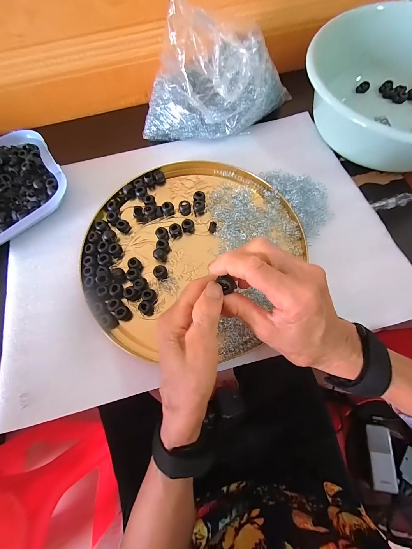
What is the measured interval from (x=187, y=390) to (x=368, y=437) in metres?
0.58

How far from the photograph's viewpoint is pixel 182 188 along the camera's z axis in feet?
1.18

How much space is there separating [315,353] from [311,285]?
5.8 centimetres

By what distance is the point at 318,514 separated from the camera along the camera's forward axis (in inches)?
11.17

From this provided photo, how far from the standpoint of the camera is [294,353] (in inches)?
7.42

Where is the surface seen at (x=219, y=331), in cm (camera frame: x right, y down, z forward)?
(1.6, 6.7, 27.4)

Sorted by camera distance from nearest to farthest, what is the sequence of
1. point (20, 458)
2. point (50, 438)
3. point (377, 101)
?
1. point (377, 101)
2. point (20, 458)
3. point (50, 438)

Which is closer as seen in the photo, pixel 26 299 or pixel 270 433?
pixel 26 299

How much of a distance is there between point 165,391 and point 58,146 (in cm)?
46.0

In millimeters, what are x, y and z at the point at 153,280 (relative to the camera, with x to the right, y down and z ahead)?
(-70, 8, 311)

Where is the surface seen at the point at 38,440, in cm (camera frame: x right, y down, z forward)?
(-54.6, 54.2, 76.1)

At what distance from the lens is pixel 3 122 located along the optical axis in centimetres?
40.4

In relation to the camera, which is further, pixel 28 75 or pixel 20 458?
pixel 20 458

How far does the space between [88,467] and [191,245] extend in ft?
2.18

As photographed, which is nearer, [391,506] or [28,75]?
[28,75]

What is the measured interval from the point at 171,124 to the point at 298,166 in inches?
8.53

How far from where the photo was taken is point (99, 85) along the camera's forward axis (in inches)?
15.72

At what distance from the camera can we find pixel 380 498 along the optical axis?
1.608 ft

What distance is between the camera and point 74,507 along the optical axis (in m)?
0.72

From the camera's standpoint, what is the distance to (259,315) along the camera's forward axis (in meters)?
0.20

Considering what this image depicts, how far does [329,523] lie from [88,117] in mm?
708

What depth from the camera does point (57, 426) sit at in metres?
0.82

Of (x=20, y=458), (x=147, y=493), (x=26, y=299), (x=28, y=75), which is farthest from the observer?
(x=20, y=458)
